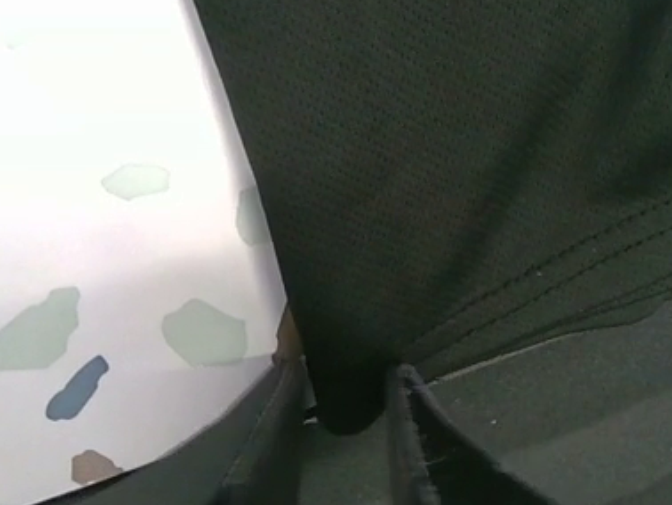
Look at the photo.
Query: is the spot at <235, 342> further away than 0.08 m from cam
Result: yes
Query: What's the distance from my viewpoint to the spot at <48, 107>, in meters?
Result: 0.117 m
Query: Is the spot at <479, 370> farther from the camera than the spot at <141, 148>, or is it the other way around?
Result: the spot at <479, 370>
Query: What distance is the spot at <322, 344> from the camera at, in meters?
Result: 0.146 m
Query: The spot at <56, 264> — depth, in meters?
Result: 0.127 m
Query: If I'm looking through this camera, how far away is the spot at <75, 482>, in meters?
Result: 0.146 m
